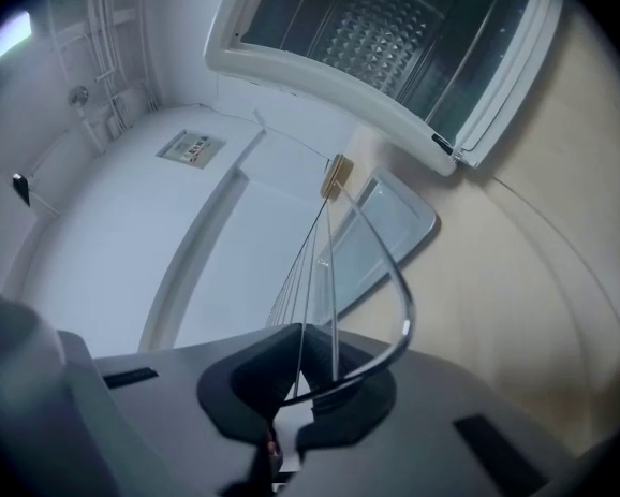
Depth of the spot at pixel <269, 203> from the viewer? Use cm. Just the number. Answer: 138.0
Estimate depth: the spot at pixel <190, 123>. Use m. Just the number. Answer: 1.246
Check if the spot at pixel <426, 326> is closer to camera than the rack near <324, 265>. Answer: yep
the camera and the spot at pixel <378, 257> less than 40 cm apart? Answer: yep
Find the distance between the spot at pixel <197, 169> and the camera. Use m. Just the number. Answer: 1.104
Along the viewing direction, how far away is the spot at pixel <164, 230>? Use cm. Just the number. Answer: 86.6
